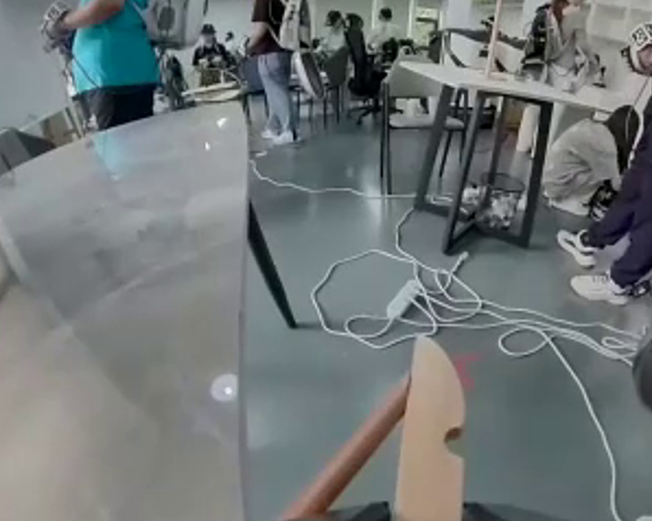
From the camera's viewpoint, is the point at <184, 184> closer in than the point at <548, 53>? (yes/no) yes
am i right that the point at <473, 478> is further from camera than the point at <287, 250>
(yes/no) no
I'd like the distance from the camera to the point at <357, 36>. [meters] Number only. 3.44
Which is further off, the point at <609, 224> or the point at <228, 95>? point at <228, 95>
